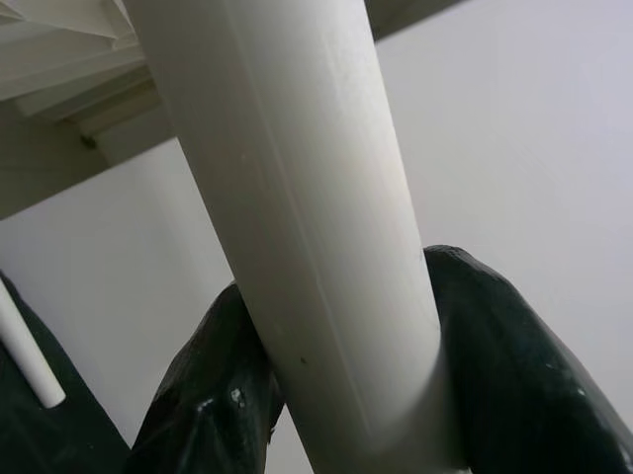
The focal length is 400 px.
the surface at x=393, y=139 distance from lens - 67mm
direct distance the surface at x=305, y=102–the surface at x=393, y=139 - 19mm
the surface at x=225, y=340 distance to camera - 66mm
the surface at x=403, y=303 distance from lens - 63mm
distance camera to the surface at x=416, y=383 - 64mm
